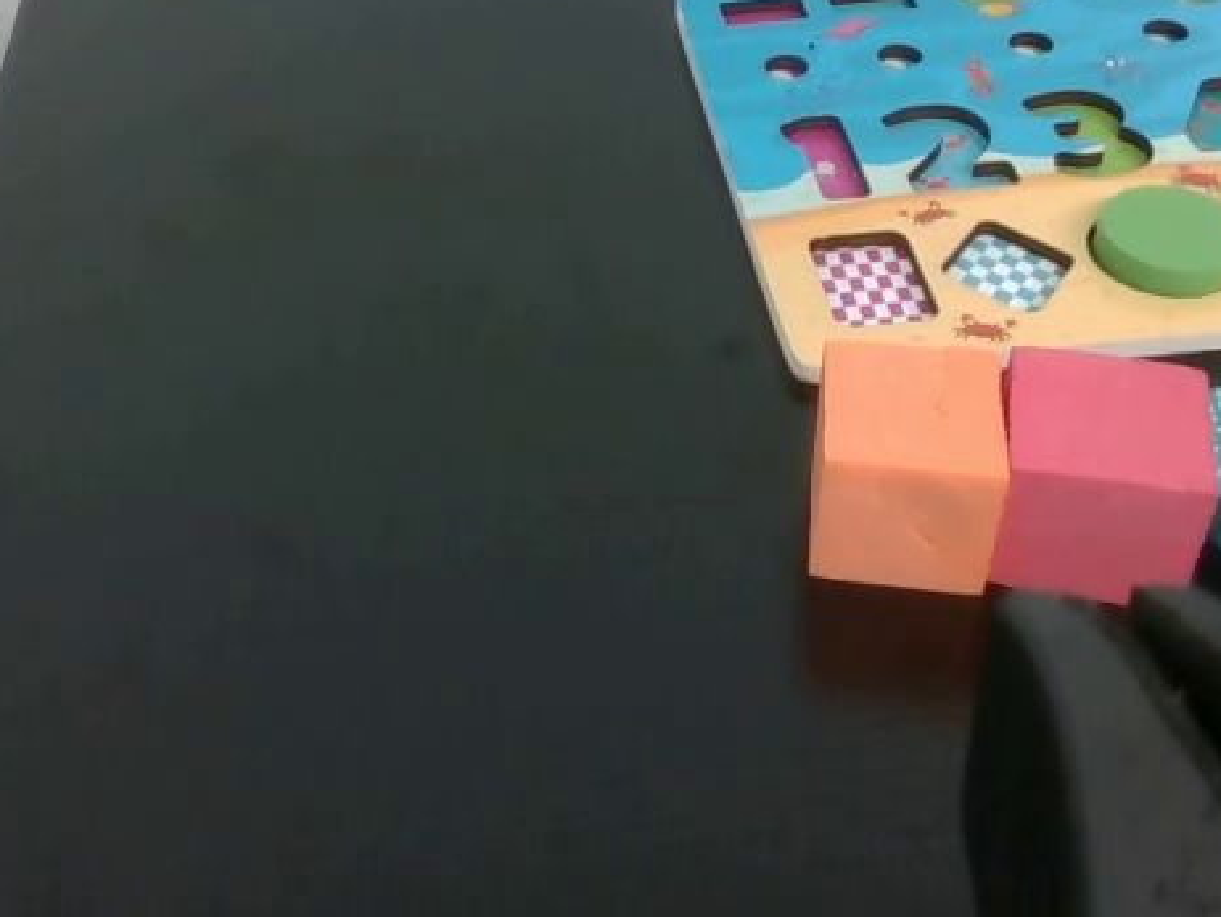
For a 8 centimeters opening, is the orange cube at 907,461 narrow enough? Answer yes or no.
Yes.

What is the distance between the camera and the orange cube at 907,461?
326 millimeters.

